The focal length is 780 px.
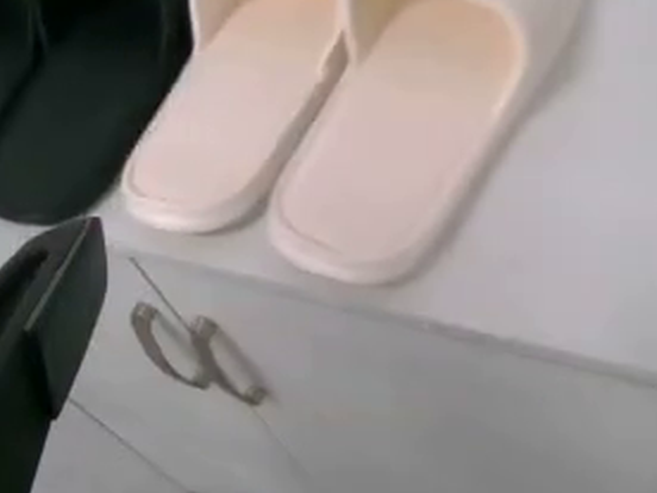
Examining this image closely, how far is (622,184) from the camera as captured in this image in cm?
38.1

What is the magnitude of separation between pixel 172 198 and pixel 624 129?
0.771ft

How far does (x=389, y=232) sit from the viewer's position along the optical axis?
0.373 m

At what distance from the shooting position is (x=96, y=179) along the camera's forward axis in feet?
1.421

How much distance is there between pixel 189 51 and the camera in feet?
1.499

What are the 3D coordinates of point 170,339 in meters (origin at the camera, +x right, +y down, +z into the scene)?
(-0.110, 0.065, 0.545)

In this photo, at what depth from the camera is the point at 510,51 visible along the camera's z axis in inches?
15.89

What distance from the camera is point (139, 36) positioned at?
0.462 m

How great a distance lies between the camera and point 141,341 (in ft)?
1.865

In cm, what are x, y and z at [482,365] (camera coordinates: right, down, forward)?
(7.9, 6.1, 39.3)

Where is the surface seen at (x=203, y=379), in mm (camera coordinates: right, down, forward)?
(-95, 103, 598)

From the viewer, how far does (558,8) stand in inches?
16.19

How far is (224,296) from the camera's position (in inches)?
17.57
